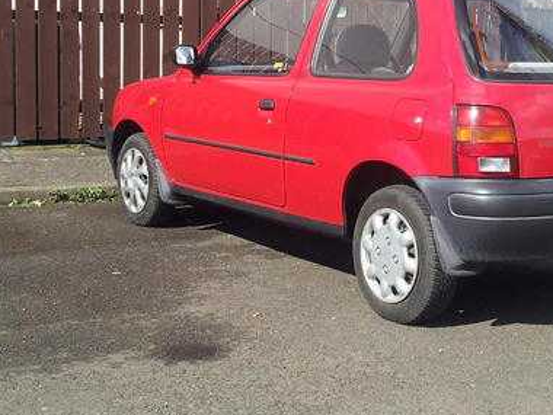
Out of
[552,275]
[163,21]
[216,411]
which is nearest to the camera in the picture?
[216,411]

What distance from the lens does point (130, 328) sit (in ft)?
15.8

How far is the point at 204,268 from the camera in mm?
5928

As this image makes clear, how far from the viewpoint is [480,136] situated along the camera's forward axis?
14.6ft

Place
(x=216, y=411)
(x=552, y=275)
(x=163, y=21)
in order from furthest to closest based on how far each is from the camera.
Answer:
1. (x=163, y=21)
2. (x=552, y=275)
3. (x=216, y=411)

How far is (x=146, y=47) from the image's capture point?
10.00m

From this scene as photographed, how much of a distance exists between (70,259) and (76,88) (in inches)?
153

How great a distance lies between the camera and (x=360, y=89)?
5.01 m

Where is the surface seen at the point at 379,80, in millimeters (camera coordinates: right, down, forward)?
(466, -577, 4932)

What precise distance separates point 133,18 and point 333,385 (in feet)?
21.2

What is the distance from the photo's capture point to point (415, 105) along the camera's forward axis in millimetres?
4664

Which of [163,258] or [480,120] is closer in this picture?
[480,120]

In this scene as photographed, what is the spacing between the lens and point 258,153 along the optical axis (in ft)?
18.7

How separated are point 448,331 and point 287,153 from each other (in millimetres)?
1277

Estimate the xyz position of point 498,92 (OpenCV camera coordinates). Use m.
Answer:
(0.92, -0.48, 4.46)

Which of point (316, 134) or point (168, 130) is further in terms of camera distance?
point (168, 130)

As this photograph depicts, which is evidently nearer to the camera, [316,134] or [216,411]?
[216,411]

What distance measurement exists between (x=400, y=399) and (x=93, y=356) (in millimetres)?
1281

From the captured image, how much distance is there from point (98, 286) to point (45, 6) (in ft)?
15.1

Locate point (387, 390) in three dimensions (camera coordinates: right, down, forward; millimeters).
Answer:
(408, 669, 4009)

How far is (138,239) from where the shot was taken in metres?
6.71

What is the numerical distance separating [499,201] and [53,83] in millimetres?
6047

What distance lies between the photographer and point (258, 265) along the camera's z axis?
6.00m
